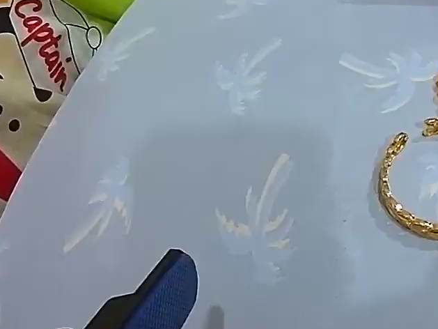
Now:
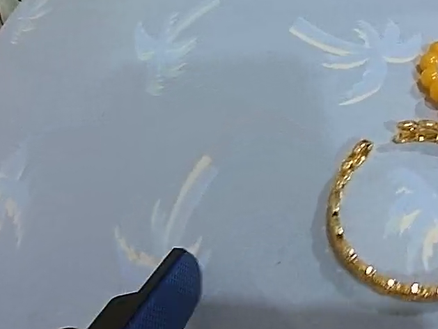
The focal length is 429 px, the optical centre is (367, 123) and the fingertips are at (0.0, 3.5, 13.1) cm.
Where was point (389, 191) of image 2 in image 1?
[421, 168]
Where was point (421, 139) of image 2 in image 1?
out of view
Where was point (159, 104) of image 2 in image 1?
[239, 122]
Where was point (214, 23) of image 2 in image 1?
[278, 60]
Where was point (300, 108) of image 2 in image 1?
[352, 116]
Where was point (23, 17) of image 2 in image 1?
[106, 59]
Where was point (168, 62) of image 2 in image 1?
[246, 90]
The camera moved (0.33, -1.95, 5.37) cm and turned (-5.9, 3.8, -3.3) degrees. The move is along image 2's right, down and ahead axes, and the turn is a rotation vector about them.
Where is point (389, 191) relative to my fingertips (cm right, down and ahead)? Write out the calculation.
Match in image 1: (421, 168)
Lens distortion: small
With the camera's turn undone = (421, 168) rotated by (5.9, -3.8, 3.3) degrees = (391, 126)
Disparity in y = 126 - 191 = -65 px
Pixels from centre = 126 - 123 = 3 px
Depth = (focal length × move down - pixels from centre × move ahead) / disparity = (429 × (-1.95) - 3 × 5.37) / (-65) = (-836.55 - 16.11) / (-65) = -852.66 / (-65) = 13.1 cm
Right of the camera = (x - centre x) × depth / focal length = (389 - 367) × 13.1 / 429 = 0.7 cm
Down from the camera = (y - centre y) × depth / focal length = (191 - 123) × 13.1 / 429 = 2.1 cm
Offset = (right, down, depth) - fingertips = (0.7, 2.1, 13.1) - (0.0, 3.5, 13.1) = (0.7, -1.4, 0.0) cm
Between the fingers? maybe
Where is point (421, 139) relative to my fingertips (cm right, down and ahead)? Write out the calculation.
Match in image 1: out of view, so can't triangulate
Estimated depth ≈ 14.2 cm
Right of the camera = (x - centre x) × depth / focal length = (421 - 367) × 14.2 / 429 = 1.8 cm
Down from the camera = (y - centre y) × depth / focal length = (139 - 123) × 14.2 / 429 = 0.5 cm
Offset = (right, down, depth) - fingertips = (1.8, 0.5, 14.2) - (0.0, 3.5, 13.1) = (1.8, -3.0, 1.1) cm
Between the fingers? no
